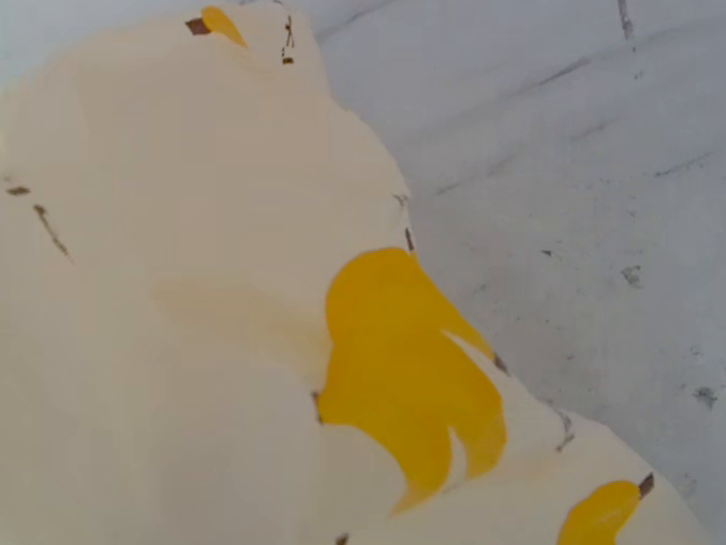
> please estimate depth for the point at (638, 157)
Roughly 41.5 centimetres from the viewpoint.
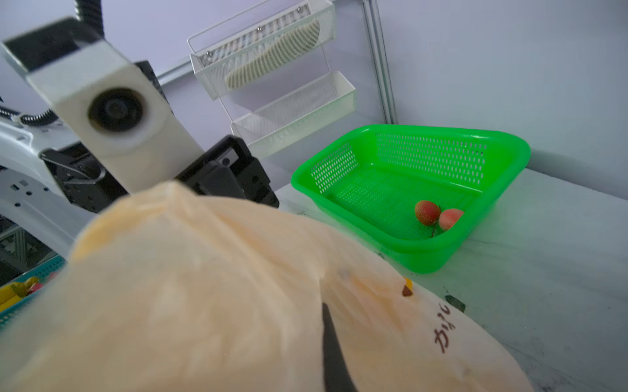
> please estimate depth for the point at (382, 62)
Roughly 67.8 centimetres from the viewpoint.
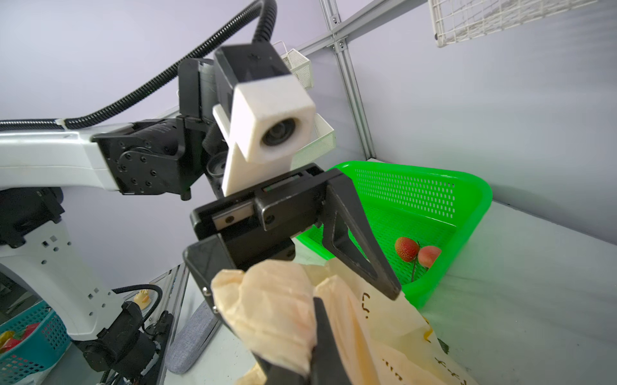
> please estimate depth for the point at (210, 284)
Roughly 10.7 centimetres from the viewpoint.
